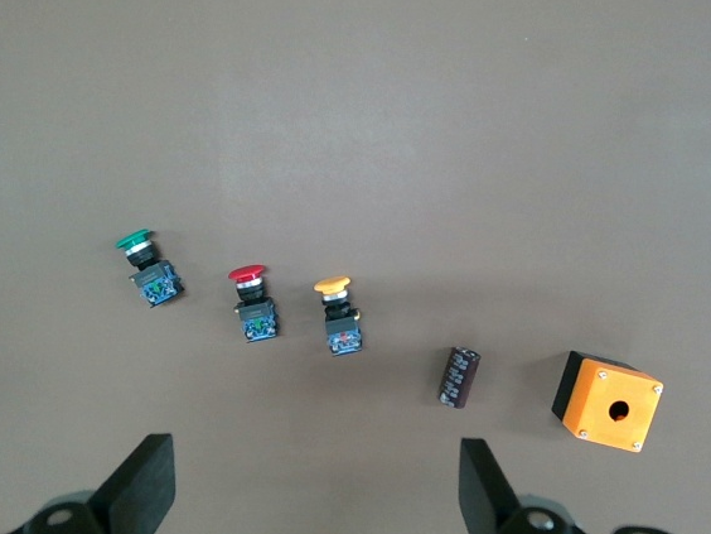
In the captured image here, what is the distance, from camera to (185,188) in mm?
527

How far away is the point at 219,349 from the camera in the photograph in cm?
55.0

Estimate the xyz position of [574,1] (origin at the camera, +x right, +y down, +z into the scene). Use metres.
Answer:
(0.227, -0.274, 0.505)

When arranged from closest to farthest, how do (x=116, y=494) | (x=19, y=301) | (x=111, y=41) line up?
(x=116, y=494) < (x=111, y=41) < (x=19, y=301)

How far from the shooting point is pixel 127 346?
549 mm

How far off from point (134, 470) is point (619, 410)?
1.694 feet

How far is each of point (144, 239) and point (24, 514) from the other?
373mm

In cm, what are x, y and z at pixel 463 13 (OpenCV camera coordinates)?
(11.2, -26.3, 50.6)

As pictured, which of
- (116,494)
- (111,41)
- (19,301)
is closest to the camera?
(116,494)

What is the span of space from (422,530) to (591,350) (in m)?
0.292

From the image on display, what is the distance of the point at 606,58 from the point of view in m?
0.512

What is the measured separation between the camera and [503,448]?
566mm

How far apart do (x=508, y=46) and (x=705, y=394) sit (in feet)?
1.484

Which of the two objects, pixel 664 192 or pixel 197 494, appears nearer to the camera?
pixel 664 192

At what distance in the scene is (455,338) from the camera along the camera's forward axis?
0.549 metres

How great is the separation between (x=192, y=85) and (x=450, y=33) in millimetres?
276

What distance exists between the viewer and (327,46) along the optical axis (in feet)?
1.671

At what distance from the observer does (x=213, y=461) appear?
0.566 metres

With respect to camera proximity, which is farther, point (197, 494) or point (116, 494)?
point (197, 494)

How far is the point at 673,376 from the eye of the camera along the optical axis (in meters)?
0.555

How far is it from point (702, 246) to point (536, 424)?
0.888ft

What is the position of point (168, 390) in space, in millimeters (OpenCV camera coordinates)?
(-215, 142, 556)

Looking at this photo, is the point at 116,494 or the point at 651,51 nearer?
the point at 116,494
